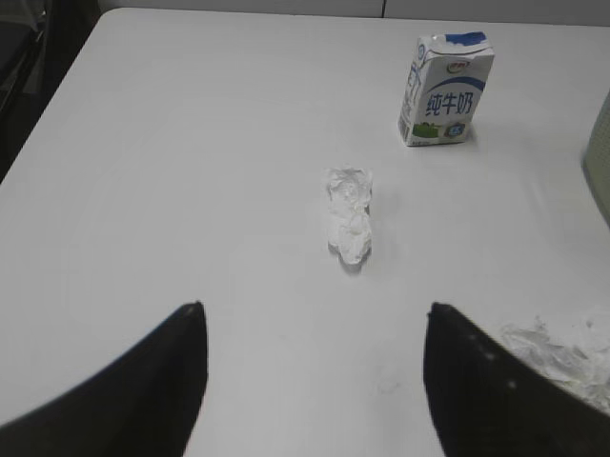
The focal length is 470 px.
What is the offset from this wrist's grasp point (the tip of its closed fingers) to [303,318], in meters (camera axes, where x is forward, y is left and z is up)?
(0.233, 0.003, -0.048)

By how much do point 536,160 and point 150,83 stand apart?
42.4 centimetres

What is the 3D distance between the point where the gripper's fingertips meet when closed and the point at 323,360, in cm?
22.6

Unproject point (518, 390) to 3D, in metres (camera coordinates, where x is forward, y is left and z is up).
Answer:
(0.079, -0.035, -0.030)

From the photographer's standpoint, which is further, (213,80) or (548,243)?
(213,80)

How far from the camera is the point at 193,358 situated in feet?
0.349

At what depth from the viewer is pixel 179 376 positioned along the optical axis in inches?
3.87

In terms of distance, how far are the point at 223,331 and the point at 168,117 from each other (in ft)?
0.853

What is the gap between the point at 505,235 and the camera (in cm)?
40.7

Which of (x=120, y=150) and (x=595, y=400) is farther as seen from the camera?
(x=120, y=150)

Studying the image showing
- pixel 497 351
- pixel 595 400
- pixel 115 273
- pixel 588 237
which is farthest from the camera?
pixel 588 237

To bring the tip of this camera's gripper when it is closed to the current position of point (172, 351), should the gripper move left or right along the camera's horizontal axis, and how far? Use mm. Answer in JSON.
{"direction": "left", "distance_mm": 29}

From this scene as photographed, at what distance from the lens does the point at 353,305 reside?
362 millimetres

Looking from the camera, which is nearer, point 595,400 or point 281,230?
point 595,400

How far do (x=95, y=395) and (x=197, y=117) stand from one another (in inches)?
17.86

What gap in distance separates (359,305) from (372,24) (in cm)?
42.6

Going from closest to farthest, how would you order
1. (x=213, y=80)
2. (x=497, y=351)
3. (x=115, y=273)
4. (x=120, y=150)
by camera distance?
(x=497, y=351) < (x=115, y=273) < (x=120, y=150) < (x=213, y=80)

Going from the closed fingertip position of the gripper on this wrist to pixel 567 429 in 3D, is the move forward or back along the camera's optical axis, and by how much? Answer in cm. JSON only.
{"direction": "back", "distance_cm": 5.3}

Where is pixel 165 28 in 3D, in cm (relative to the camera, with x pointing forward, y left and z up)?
(61.7, 18.3, 24.2)

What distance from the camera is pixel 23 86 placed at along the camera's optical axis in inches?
31.48

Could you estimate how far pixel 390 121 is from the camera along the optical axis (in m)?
0.505

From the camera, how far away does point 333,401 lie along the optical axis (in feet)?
1.037

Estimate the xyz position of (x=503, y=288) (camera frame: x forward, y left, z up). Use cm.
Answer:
(37.3, -15.7, -5.9)

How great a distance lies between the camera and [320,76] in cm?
55.5

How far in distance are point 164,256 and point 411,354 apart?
20.9 centimetres

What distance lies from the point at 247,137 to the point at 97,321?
8.97 inches

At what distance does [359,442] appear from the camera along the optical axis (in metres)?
0.301
